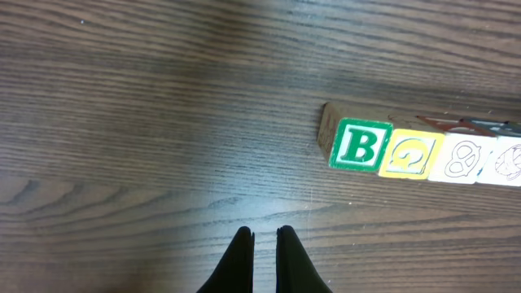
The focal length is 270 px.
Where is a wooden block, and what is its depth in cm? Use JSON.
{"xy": [355, 131], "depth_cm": 13.9}
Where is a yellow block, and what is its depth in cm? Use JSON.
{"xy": [415, 146], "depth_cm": 14.4}
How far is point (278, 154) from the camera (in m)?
0.18
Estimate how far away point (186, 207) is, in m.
0.19
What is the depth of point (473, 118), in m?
0.17
